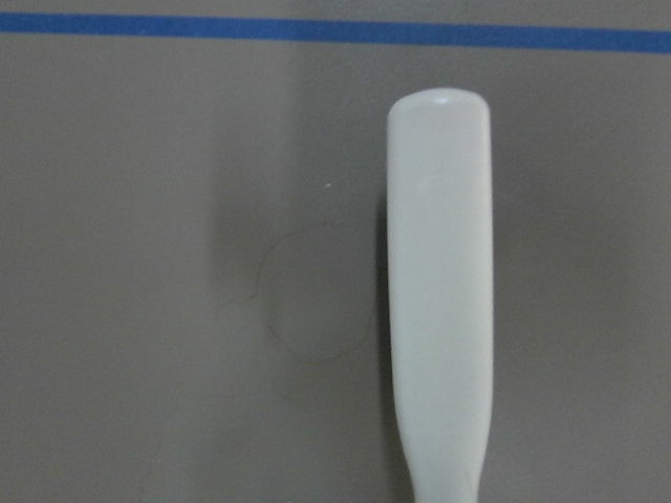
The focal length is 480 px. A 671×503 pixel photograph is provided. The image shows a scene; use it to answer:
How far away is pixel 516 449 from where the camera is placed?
24.0 cm

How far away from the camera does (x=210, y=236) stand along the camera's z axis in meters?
0.247

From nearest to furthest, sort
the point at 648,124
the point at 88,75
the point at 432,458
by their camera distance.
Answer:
the point at 432,458
the point at 648,124
the point at 88,75

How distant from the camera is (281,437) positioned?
25.0 centimetres

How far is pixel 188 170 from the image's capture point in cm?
24.6

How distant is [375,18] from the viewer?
233 mm

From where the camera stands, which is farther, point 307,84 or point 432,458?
point 307,84

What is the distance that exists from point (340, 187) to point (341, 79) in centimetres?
5.2

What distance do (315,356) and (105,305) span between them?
11.4cm

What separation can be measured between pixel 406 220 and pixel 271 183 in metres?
0.086

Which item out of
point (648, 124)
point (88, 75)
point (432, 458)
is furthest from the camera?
point (88, 75)

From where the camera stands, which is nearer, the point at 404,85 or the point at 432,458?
the point at 432,458

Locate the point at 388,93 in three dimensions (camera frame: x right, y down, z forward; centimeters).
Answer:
(2.5, -7.6, 23.5)

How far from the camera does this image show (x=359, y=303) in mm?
243

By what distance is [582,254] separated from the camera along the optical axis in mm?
232

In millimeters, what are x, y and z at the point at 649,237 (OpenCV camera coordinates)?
(148, -6, 229)

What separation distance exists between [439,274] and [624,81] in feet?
0.444

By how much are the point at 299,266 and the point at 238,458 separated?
106mm

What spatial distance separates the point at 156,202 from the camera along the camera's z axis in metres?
0.249

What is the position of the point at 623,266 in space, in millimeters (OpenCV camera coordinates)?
(137, 8, 231)

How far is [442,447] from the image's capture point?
0.620 ft

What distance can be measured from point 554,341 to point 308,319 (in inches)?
4.75
